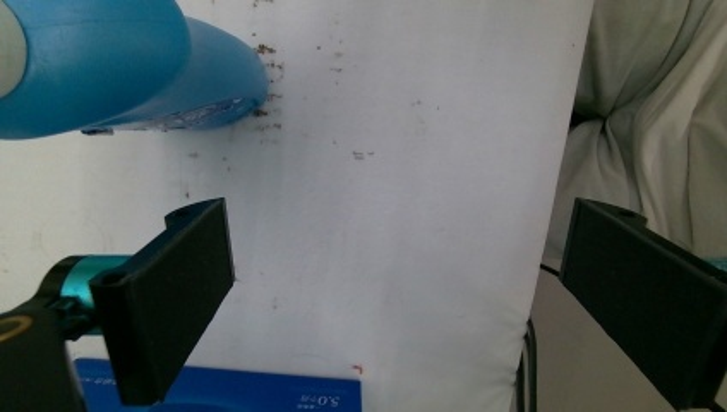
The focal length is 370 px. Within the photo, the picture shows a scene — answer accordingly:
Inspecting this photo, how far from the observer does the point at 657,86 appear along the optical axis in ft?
1.292

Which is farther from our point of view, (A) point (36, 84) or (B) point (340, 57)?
(B) point (340, 57)

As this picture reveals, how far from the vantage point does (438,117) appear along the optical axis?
0.285 metres

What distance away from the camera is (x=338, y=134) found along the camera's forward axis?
28.5 centimetres

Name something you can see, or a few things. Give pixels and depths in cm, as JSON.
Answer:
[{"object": "bottle", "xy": [103, 69], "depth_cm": 11.7}]

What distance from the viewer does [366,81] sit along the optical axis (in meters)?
0.277

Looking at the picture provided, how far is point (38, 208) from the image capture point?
0.943ft

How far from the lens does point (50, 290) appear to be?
0.227 ft

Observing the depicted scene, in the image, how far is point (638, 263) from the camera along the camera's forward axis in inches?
3.01

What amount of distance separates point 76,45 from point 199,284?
0.087 m

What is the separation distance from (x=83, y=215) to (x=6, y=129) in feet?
0.679

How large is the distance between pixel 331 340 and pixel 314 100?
200 millimetres

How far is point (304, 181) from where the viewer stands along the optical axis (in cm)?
29.1

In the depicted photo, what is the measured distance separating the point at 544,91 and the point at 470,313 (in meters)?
0.190

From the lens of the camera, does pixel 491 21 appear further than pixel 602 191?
No

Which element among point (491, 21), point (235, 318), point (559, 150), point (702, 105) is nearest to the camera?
point (491, 21)

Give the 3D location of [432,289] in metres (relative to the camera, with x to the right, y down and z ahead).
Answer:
(0.059, 0.070, 0.315)

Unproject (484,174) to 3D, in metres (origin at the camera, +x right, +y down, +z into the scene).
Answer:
(0.096, -0.025, 0.296)
